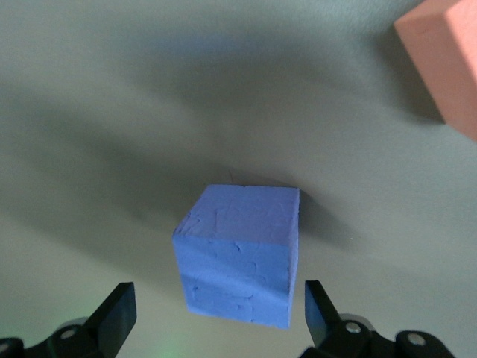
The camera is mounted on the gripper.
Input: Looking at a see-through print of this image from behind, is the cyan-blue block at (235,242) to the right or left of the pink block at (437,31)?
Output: right
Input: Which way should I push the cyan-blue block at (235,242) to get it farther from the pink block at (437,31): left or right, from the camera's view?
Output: left
